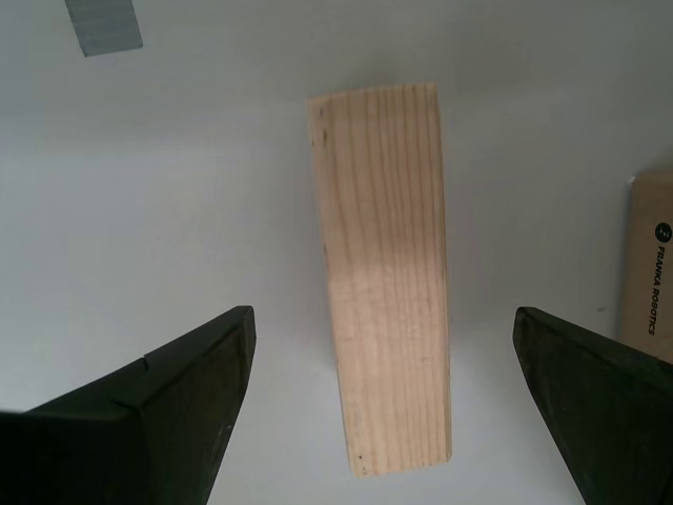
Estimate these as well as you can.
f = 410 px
Along the viewing direction, how far away is the point at 287,283 (m)? Digits only.
Answer:
0.184
Guess how far the point at 544,200 is from the lens. Give it in m. Digits only.
Answer:
0.180
Q: distance between the point at 105,40 and the point at 554,132 (m)? Digits only.
Answer:
0.180
Quick sanity check: the point at 190,125 more than 0.4 m out from the camera? Answer yes or no.
Answer:
No
depth check: the point at 554,132 beyond the point at 186,338? Answer yes or no.
Answer:
Yes
What's the straight distance from the point at 186,338 over to the point at 544,200 (m)? Digits only.
Answer:
0.158
How far into the scene is the point at 105,40, counting from the camera (m)? Digits only.
Answer:
0.154
